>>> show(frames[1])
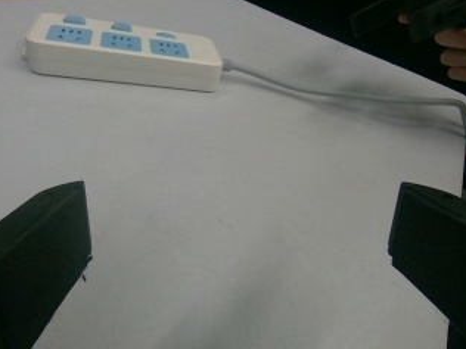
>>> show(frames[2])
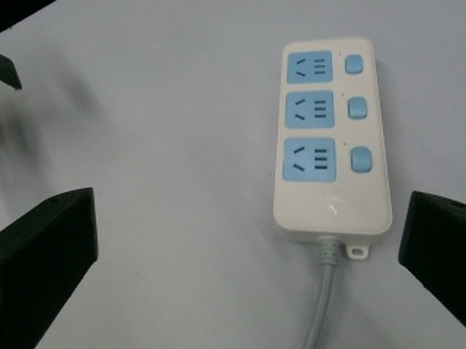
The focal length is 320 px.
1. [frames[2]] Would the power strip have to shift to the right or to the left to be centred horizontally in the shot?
Left.
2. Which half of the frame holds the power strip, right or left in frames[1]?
Left.
